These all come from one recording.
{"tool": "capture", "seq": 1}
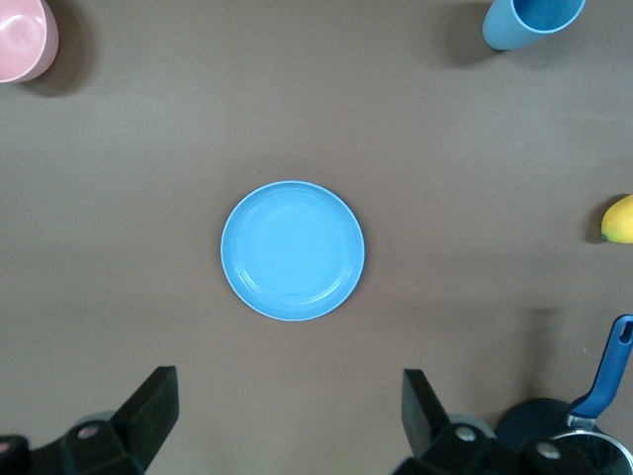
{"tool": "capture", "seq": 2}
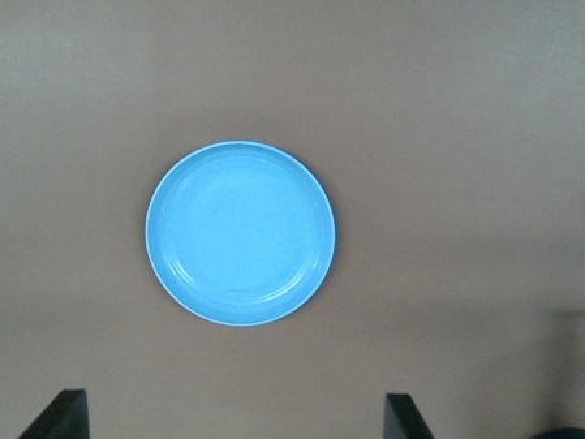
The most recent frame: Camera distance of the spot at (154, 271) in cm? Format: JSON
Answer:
{"answer_cm": 55}
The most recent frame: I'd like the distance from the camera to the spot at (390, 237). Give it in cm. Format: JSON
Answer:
{"answer_cm": 55}
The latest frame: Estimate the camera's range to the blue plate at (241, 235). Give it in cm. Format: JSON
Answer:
{"answer_cm": 54}
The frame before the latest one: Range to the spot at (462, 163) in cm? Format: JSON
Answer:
{"answer_cm": 52}
